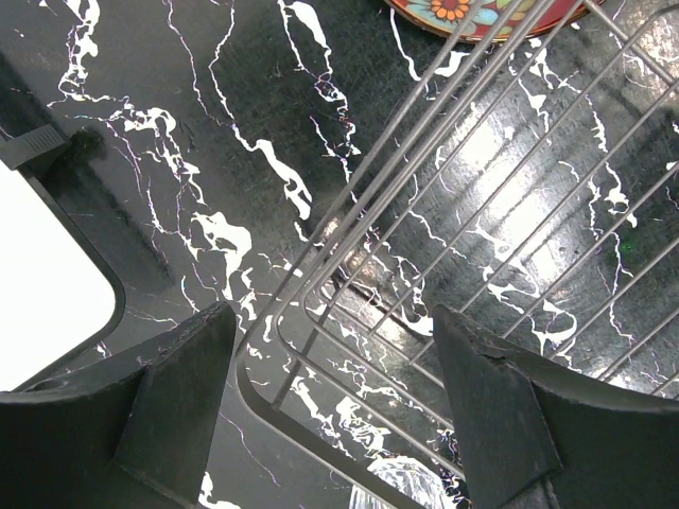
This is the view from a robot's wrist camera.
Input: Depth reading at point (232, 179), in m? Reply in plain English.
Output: From the viewpoint of this photo, point (232, 179) is 0.244 metres away.
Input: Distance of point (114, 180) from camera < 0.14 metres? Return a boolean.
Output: False
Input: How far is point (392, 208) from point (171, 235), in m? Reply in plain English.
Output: Point (171, 235) lies at a distance from point (392, 208) of about 0.137 metres.
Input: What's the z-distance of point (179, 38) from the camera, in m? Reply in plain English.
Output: Along the camera's viewing axis, point (179, 38) is 0.224 metres out.
